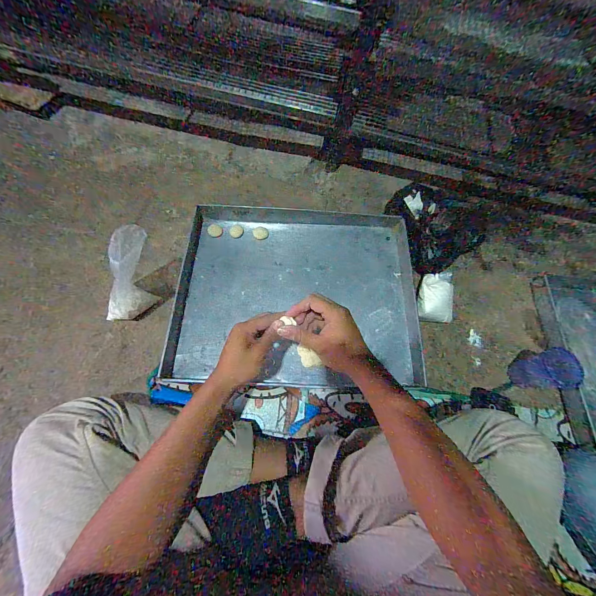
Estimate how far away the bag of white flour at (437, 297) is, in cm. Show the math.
Endpoints: (445, 271), (445, 323)
Actual span ≈ 12.0 cm
Apparent span = 323 − 271 = 52 px
Focal length ≈ 280 px
Distance from the camera = focal length × actual span ÷ apparent span = 280 × 12.0 ÷ 52 = 64.6 cm
